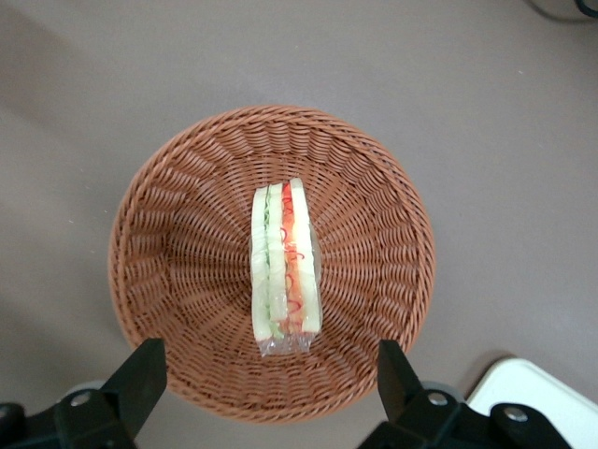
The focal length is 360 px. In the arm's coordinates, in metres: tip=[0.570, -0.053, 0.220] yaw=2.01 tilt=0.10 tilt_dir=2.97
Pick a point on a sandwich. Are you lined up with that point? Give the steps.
Sandwich: at (285, 271)
Spot straight below the gripper: (276, 289)
Gap right in the image ≈ 0.007 m
Gap up in the image ≈ 0.010 m
Image right, in the arm's axes = (cos(yaw), sin(yaw)) = (cos(2.01), sin(2.01)) = (-0.425, 0.905)
Image up, in the arm's axes = (-sin(yaw), cos(yaw)) = (-0.905, -0.425)
Move = gap right × image right + gap up × image up = 0.007 × (-0.425, 0.905) + 0.010 × (-0.905, -0.425) = (-0.012, 0.002) m
New position = tip + move = (0.570, -0.053) + (-0.012, 0.002) = (0.558, -0.051) m
Length of the move = √((-0.012)² + 0.002²) = 0.012 m
Lined up (within 0.02 m)? 0.012 < 0.02, so yes
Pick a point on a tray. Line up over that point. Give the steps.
Tray: at (543, 394)
Spot straight below the gripper: (276, 289)
Gap right in the image ≈ 0.302 m
Gap up in the image ≈ -0.159 m
Image right, in the arm's axes = (cos(yaw), sin(yaw)) = (cos(2.01), sin(2.01)) = (-0.425, 0.905)
Image up, in the arm's axes = (-sin(yaw), cos(yaw)) = (-0.905, -0.425)
Move = gap right × image right + gap up × image up = 0.302 × (-0.425, 0.905) + (-0.159) × (-0.905, -0.425) = (0.016, 0.341) m
New position = tip + move = (0.570, -0.053) + (0.016, 0.341) = (0.586, 0.288) m
Length of the move = √(0.016² + 0.341²) = 0.341 m
Lined up to begin with (within 0.02 m)? 0.341 ≥ 0.02, so no
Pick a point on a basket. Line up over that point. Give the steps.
Basket: at (140, 253)
Spot straight below the gripper: (276, 289)
Gap right in the image ≈ -0.125 m
Gap up in the image ≈ 0.016 m
Image right, in the arm's axes = (cos(yaw), sin(yaw)) = (cos(2.01), sin(2.01)) = (-0.425, 0.905)
Image up, in the arm's axes = (-sin(yaw), cos(yaw)) = (-0.905, -0.425)
Move = gap right × image right + gap up × image up = -0.125 × (-0.425, 0.905) + 0.016 × (-0.905, -0.425) = (0.039, -0.120) m
New position = tip + move = (0.570, -0.053) + (0.039, -0.120) = (0.609, -0.173) m
Length of the move = √(0.039² + (-0.120)²) = 0.126 m
Lined up to begin with (within 0.02 m)? 0.126 ≥ 0.02, so no
